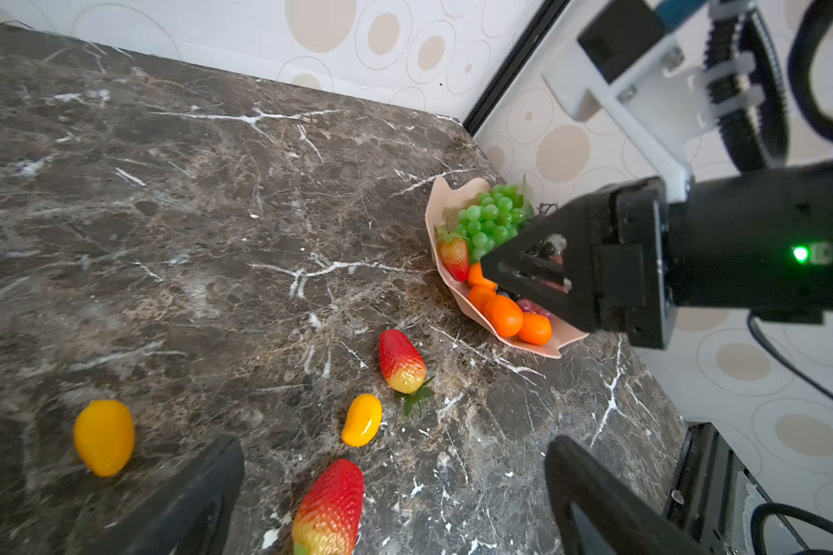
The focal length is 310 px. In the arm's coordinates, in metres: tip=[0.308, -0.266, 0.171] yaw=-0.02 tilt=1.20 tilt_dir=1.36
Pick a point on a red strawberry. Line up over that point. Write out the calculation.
Red strawberry: at (327, 517)
Spot straight below the gripper: (280, 509)
Error right in the picture ≈ 0.024 m
Error up in the picture ≈ -0.006 m
Picture right, in the arm's axes = (cos(yaw), sin(yaw)) = (cos(-0.02), sin(-0.02)) = (1.000, -0.020)
Picture up, in the arm's axes = (-sin(yaw), cos(yaw)) = (0.020, 1.000)
Move = error right × picture right + error up × picture up = 0.024 × (1.000, -0.020) + (-0.006) × (0.020, 1.000) = (0.024, -0.006) m
New position = tip + move = (0.308, -0.266) + (0.024, -0.006) = (0.332, -0.272) m
Distance to move = √(0.024² + (-0.006)²) = 0.025 m
Lined up already (within 0.02 m)? 0.025 ≥ 0.02, so no
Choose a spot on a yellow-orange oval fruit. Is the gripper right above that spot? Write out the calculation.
Yellow-orange oval fruit: at (102, 428)
Spot straight below the gripper: (280, 509)
Error right in the picture ≈ -0.107 m
Error up in the picture ≈ 0.029 m
Picture right, in the arm's axes = (cos(yaw), sin(yaw)) = (cos(-0.02), sin(-0.02)) = (1.000, -0.020)
Picture up, in the arm's axes = (-sin(yaw), cos(yaw)) = (0.020, 1.000)
Move = error right × picture right + error up × picture up = -0.107 × (1.000, -0.020) + 0.029 × (0.020, 1.000) = (-0.106, 0.031) m
New position = tip + move = (0.308, -0.266) + (-0.106, 0.031) = (0.202, -0.235) m
Distance to move = √((-0.106)² + 0.031²) = 0.110 m
Lined up (within 0.02 m)? 0.110 ≥ 0.02, so no
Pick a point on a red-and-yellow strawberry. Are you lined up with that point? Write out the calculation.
Red-and-yellow strawberry: at (450, 243)
Spot straight below the gripper: (280, 509)
Error right in the picture ≈ 0.138 m
Error up in the picture ≈ 0.248 m
Picture right, in the arm's axes = (cos(yaw), sin(yaw)) = (cos(-0.02), sin(-0.02)) = (1.000, -0.020)
Picture up, in the arm's axes = (-sin(yaw), cos(yaw)) = (0.020, 1.000)
Move = error right × picture right + error up × picture up = 0.138 × (1.000, -0.020) + 0.248 × (0.020, 1.000) = (0.143, 0.245) m
New position = tip + move = (0.308, -0.266) + (0.143, 0.245) = (0.451, -0.021) m
Distance to move = √(0.143² + 0.245²) = 0.284 m
Lined up (within 0.02 m)? 0.284 ≥ 0.02, so no
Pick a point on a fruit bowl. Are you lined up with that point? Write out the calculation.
Fruit bowl: at (448, 199)
Spot straight below the gripper: (280, 509)
Error right in the picture ≈ 0.141 m
Error up in the picture ≈ 0.325 m
Picture right, in the arm's axes = (cos(yaw), sin(yaw)) = (cos(-0.02), sin(-0.02)) = (1.000, -0.020)
Picture up, in the arm's axes = (-sin(yaw), cos(yaw)) = (0.020, 1.000)
Move = error right × picture right + error up × picture up = 0.141 × (1.000, -0.020) + 0.325 × (0.020, 1.000) = (0.147, 0.322) m
New position = tip + move = (0.308, -0.266) + (0.147, 0.322) = (0.455, 0.056) m
Distance to move = √(0.147² + 0.322²) = 0.354 m
Lined up (within 0.02 m)? 0.354 ≥ 0.02, so no
